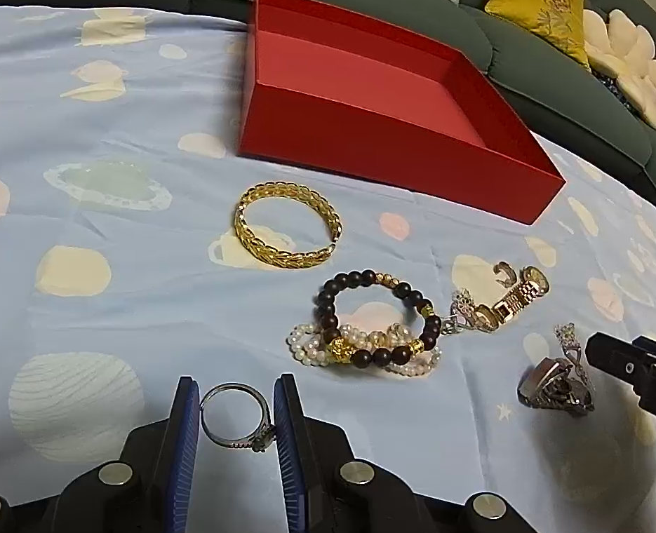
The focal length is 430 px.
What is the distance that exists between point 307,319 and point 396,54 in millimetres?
369

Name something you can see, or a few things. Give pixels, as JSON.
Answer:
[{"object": "gold bangle", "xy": [288, 227]}, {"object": "dark bead bracelet", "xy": [375, 325]}, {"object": "silver ring", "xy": [236, 423]}, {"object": "empty red box", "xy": [378, 107]}]

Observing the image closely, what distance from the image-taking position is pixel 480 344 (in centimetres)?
22.5

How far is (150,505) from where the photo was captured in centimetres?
6.7

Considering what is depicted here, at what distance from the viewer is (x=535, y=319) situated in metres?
0.257

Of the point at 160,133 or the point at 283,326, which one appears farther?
the point at 160,133

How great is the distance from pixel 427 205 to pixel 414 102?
168 mm

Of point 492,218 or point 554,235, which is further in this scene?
point 554,235

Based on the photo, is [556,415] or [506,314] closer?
[556,415]

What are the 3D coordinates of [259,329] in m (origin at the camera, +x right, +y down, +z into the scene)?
(-0.029, 0.027, 0.182)

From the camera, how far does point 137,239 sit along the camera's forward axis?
0.618 feet

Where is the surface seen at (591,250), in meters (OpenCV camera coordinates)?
(0.249, -0.017, 0.354)

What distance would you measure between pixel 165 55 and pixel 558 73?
1.084m

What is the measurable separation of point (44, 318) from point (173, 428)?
0.312 ft

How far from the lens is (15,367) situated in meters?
0.122

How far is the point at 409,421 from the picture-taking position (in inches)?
7.07

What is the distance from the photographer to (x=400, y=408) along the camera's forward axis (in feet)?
0.598

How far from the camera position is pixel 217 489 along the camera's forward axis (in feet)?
0.437
